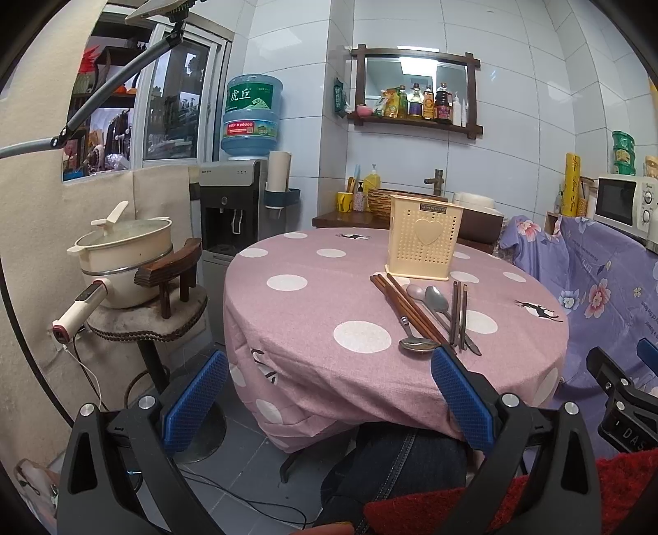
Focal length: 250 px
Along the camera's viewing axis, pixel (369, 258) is 58.7 centimetres out.
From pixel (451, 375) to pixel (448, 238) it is 41.6 centimetres.
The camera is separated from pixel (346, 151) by 137.5 centimetres.
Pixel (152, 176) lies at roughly 76.1 centimetres from the camera.
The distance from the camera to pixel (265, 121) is 90.2 centimetres.
